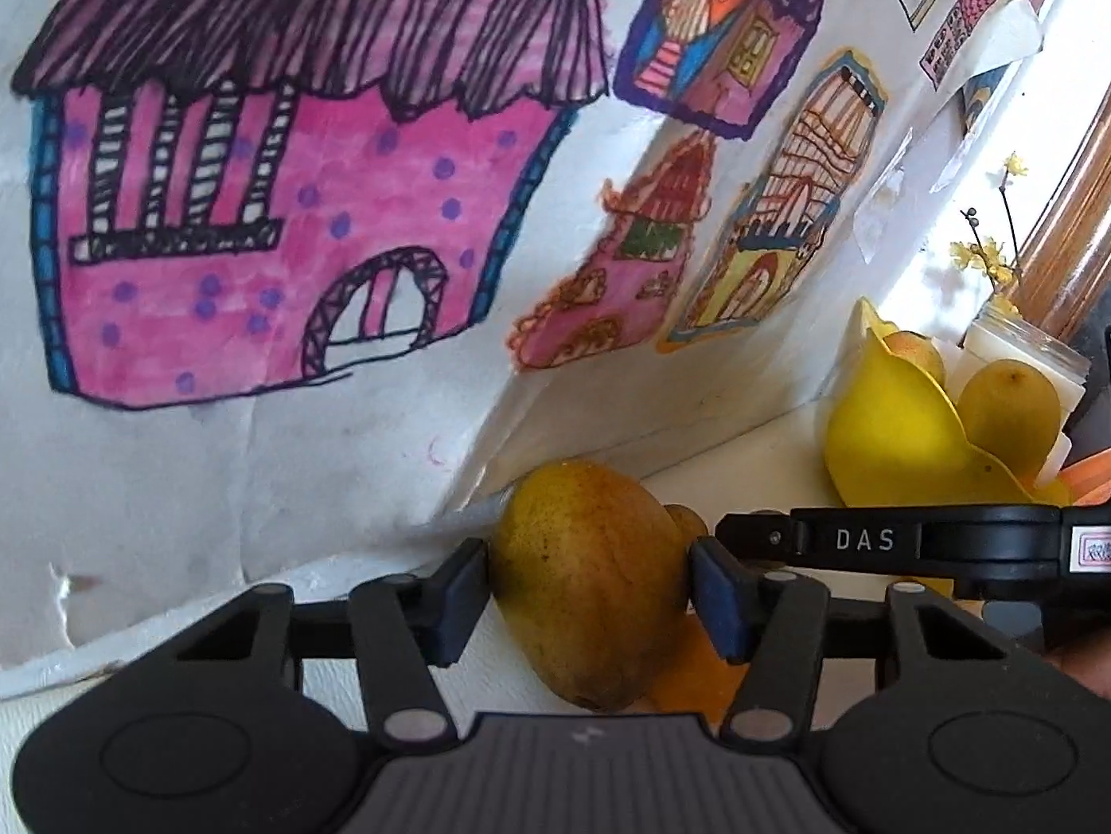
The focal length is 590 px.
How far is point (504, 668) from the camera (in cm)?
14.8
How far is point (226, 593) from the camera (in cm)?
9.0
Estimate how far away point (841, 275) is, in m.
0.281
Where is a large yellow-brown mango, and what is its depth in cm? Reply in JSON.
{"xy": [590, 590], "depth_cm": 12.4}
